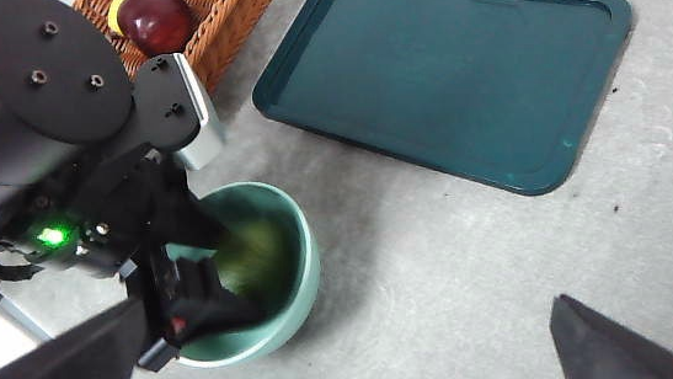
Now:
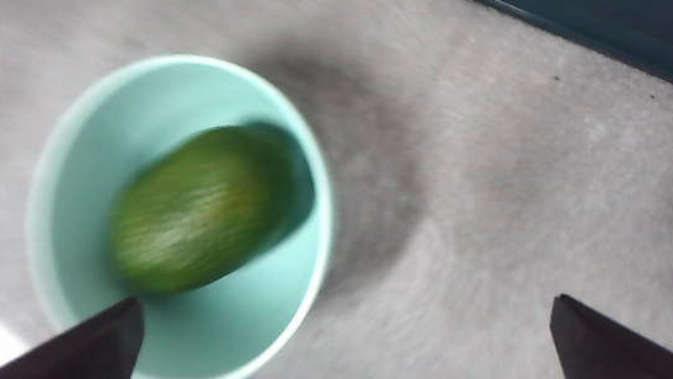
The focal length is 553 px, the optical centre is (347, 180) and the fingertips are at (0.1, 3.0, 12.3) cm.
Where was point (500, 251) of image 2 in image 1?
[421, 295]
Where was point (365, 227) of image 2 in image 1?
[340, 291]
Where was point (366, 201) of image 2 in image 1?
[340, 275]
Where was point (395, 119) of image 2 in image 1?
[357, 226]
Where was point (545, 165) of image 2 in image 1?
[443, 242]
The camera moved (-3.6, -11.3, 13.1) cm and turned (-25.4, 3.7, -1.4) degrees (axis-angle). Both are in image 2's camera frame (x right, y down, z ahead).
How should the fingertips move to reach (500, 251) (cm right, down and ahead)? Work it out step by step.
Same point in image 1: (421, 295)
Lens distortion: small
Without the rotation = (421, 295) rotated by (25.4, -3.7, 1.4) degrees = (385, 47)
Shift in y = 47 − 251 = -204 px
Pixels from centre = 47 − 180 = -133 px
Depth = (focal length × move down − pixels from centre × move ahead) / shift = (553 × (-11.3) − (-133) × 13.1) / (-204) = (-6248.9 − (-1742.3)) / (-204) = -4506.6 / (-204) = 22.1 cm
Right of the camera = (x − centre x) × depth / focal length = (500 − 347) × 22.1 / 553 = 6.1 cm
Down from the camera = (y − centre y) × depth / focal length = (251 − 180) × 22.1 / 553 = 2.8 cm
Offset = (right, down, depth) − fingertips = (6.1, 2.8, 22.1) − (0.1, 3.0, 12.3) = (6.0, -0.2, 9.8) cm
Between the fingers? no
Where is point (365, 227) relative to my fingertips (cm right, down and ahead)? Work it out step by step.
Same point in image 1: (340, 291)
Lens distortion: small
Without the rotation = (340, 291) rotated by (25.4, -3.7, 1.4) degrees = (304, 41)
Shift in y = 41 − 227 = -186 px
Pixels from centre = 41 − 180 = -139 px
Depth = (focal length × move down − pixels from centre × move ahead) / shift = (553 × (-11.3) − (-139) × 13.1) / (-186) = (-6248.9 − (-1820.9)) / (-186) = -4428 / (-186) = 23.8 cm
Right of the camera = (x − centre x) × depth / focal length = (365 − 347) × 23.8 / 553 = 0.8 cm
Down from the camera = (y − centre y) × depth / focal length = (227 − 180) × 23.8 / 553 = 2.0 cm
Offset = (right, down, depth) − fingertips = (0.8, 2.0, 23.8) − (0.1, 3.0, 12.3) = (0.7, -1.0, 11.5) cm
Between the fingers? no
